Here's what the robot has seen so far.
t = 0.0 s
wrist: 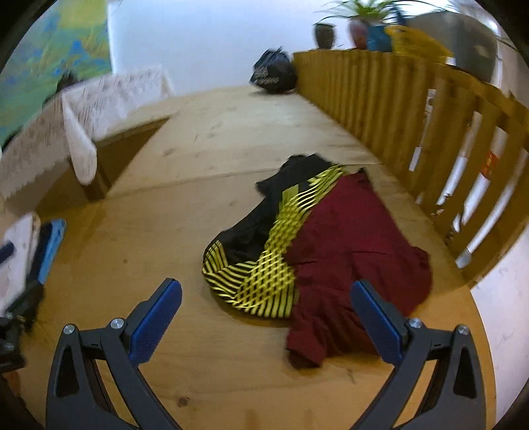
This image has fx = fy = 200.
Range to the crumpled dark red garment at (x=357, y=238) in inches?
8.1 inches

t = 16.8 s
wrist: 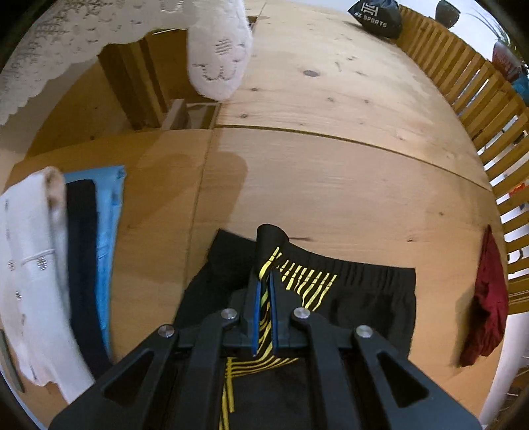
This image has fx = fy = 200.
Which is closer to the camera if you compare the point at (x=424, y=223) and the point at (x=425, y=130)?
the point at (x=424, y=223)

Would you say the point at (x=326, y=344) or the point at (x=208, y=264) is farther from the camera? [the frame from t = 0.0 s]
the point at (x=208, y=264)

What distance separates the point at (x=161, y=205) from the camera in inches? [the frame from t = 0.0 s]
13.8 inches

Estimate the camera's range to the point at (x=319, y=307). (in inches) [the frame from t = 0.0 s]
6.7 inches

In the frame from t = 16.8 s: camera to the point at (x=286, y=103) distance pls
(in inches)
11.3 inches

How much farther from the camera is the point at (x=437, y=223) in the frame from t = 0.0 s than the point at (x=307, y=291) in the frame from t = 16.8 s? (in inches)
4.0 inches

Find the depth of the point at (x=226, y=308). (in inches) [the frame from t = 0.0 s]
8.4 inches

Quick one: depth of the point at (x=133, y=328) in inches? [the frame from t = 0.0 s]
2.4 inches

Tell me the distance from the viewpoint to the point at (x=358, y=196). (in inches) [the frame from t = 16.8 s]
9.4 inches

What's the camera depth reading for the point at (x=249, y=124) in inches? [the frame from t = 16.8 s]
10.2 inches

